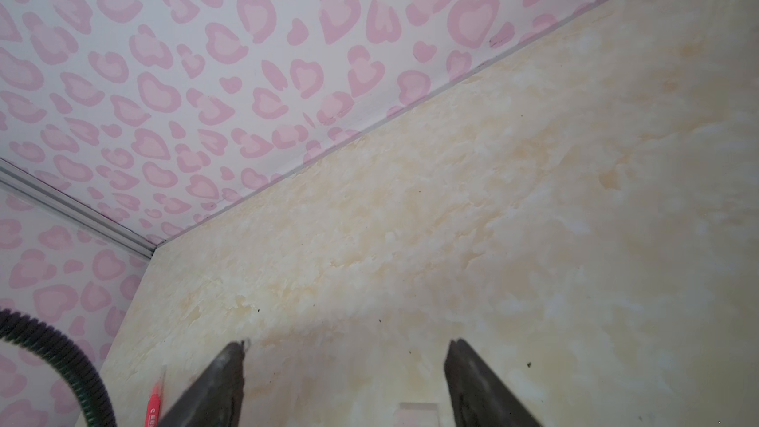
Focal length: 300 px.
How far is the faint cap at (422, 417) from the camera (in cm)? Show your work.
Real span: about 3.8 cm
Edges: (395, 417), (439, 417)
Span in pixels = 439 - 395 = 44 px
Depth = focal length * real span / span in pixels = 300 * 3.8 / 44 = 25.9 cm
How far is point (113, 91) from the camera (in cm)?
52.3
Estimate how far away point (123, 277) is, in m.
0.759
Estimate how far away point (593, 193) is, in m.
0.275
